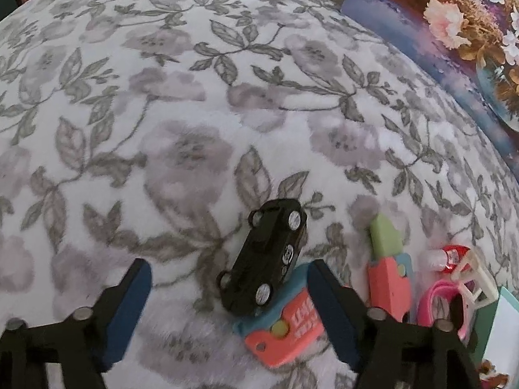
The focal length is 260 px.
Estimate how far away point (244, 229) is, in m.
0.166
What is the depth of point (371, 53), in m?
0.262
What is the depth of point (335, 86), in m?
0.224
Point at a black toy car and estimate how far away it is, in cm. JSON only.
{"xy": [270, 250], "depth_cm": 13.5}
